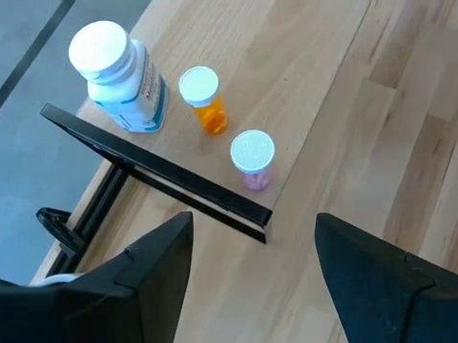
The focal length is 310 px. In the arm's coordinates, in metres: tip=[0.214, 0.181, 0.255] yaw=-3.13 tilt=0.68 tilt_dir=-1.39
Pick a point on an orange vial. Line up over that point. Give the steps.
Orange vial: at (203, 99)
Going straight down, the gripper lands at: (273, 261)
Error right in the picture ≈ -0.037 m
Error up in the picture ≈ 0.091 m
Picture right, in the arm's axes = (cos(yaw), sin(yaw)) = (cos(-3.13), sin(-3.13)) = (-1.000, -0.012)
Picture up, in the arm's axes = (-sin(yaw), cos(yaw)) = (0.012, -1.000)
Move = error right × picture right + error up × picture up = -0.037 × (-1.000, -0.012) + 0.091 × (0.012, -1.000) = (0.038, -0.091) m
New position = tip + move = (0.214, 0.181) + (0.038, -0.091) = (0.252, 0.090) m
Length of the move = √(0.038² + (-0.091)²) = 0.099 m
Lined up to begin with (within 0.02 m)? 0.099 ≥ 0.02, so no
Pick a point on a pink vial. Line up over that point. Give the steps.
Pink vial: at (254, 157)
Going straight down, the gripper lands at: (273, 261)
Error right in the picture ≈ -0.005 m
Error up in the picture ≈ 0.051 m
Picture right, in the arm's axes = (cos(yaw), sin(yaw)) = (cos(-3.13), sin(-3.13)) = (-1.000, -0.012)
Picture up, in the arm's axes = (-sin(yaw), cos(yaw)) = (0.012, -1.000)
Move = error right × picture right + error up × picture up = -0.005 × (-1.000, -0.012) + 0.051 × (0.012, -1.000) = (0.006, -0.051) m
New position = tip + move = (0.214, 0.181) + (0.006, -0.051) = (0.220, 0.130) m
Length of the move = √(0.006² + (-0.051)²) = 0.051 m
Lined up to begin with (within 0.02 m)? 0.051 ≥ 0.02, so no
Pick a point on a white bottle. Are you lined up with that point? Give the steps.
White bottle: at (111, 76)
Going straight down, the gripper lands at: (273, 261)
Error right in the picture ≈ -0.094 m
Error up in the picture ≈ 0.105 m
Picture right, in the arm's axes = (cos(yaw), sin(yaw)) = (cos(-3.13), sin(-3.13)) = (-1.000, -0.012)
Picture up, in the arm's axes = (-sin(yaw), cos(yaw)) = (0.012, -1.000)
Move = error right × picture right + error up × picture up = -0.094 × (-1.000, -0.012) + 0.105 × (0.012, -1.000) = (0.095, -0.104) m
New position = tip + move = (0.214, 0.181) + (0.095, -0.104) = (0.309, 0.077) m
Length of the move = √(0.095² + (-0.104)²) = 0.141 m
Lined up (within 0.02 m)? 0.141 ≥ 0.02, so no
